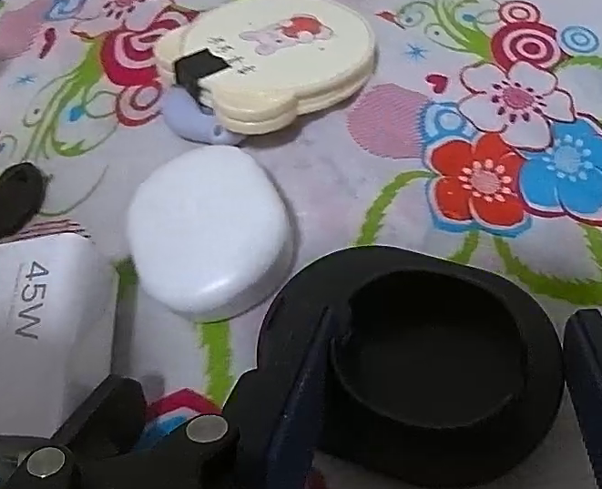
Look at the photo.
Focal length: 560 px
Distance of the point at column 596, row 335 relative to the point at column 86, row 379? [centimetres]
roughly 11.7 centimetres
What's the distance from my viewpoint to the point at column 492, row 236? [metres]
roughly 0.152 metres
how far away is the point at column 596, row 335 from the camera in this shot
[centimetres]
roughly 9.5 centimetres
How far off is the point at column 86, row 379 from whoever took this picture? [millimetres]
roughly 132 millimetres
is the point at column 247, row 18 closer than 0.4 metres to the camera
yes
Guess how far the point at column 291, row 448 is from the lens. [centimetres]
roughly 8.7 centimetres
